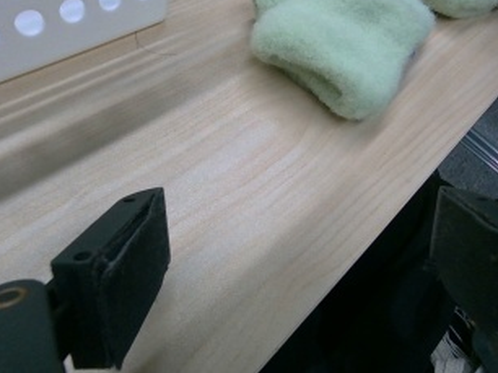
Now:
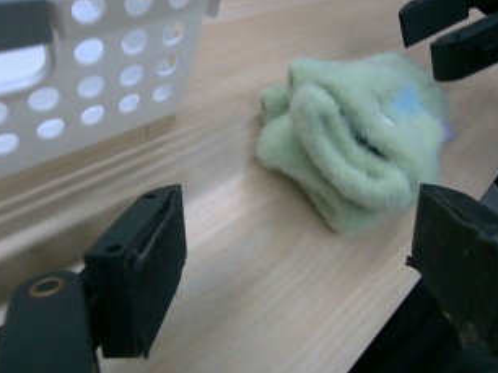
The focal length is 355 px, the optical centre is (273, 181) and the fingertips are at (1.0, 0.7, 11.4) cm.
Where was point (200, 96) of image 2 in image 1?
[191, 4]
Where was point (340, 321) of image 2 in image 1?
[352, 209]
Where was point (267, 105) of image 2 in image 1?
[258, 1]
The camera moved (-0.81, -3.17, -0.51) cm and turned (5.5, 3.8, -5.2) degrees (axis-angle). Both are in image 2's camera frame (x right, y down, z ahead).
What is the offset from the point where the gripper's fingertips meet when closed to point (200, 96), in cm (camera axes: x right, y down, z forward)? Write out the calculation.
In image 1: (191, 4)
Lens distortion: small
With the camera's turn undone = (191, 4) rotated by (-5.5, -3.8, 5.2) degrees = (184, 35)
Disparity in y = 35 - 96 = -61 px
Pixels from centre = 35 - 181 = -146 px
Depth = (focal length * move down - pixels from centre * move ahead) / disparity = (355 * (-3.17) - (-146) * (-0.51)) / (-61) = (-1125.35 - 74.46) / (-61) = -1199.81 / (-61) = 19.7 cm
Right of the camera = (x - centre x) * depth / focal length = (200 - 273) * 19.7 / 355 = -4.1 cm
Down from the camera = (y - centre y) * depth / focal length = (96 - 181) * 19.7 / 355 = -4.7 cm
From the fingertips = (right, down, depth) - fingertips = (-4.1, -4.7, 19.7) - (1.0, 0.7, 11.4) = (-5.1, -5.4, 8.3) cm
Would closing now pinch that exact spot? no
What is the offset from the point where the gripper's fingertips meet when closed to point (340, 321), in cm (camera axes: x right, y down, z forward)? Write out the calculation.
In image 1: (352, 209)
Lens distortion: small
With the camera's turn undone = (352, 209) rotated by (-5.5, -3.8, 5.2) degrees = (324, 249)
Disparity in y = 249 - 321 = -72 px
Pixels from centre = 249 - 181 = 68 px
Depth = (focal length * move down - pixels from centre * move ahead) / disparity = (355 * (-3.17) - 68 * (-0.51)) / (-72) = (-1125.35 - (-34.68)) / (-72) = -1090.67 / (-72) = 15.1 cm
Right of the camera = (x - centre x) * depth / focal length = (340 - 273) * 15.1 / 355 = 2.8 cm
Down from the camera = (y - centre y) * depth / focal length = (321 - 181) * 15.1 / 355 = 6.0 cm
From the fingertips = (right, down, depth) - fingertips = (2.8, 6.0, 15.1) - (1.0, 0.7, 11.4) = (1.8, 5.3, 3.7) cm
Would closing now pinch that exact spot? no
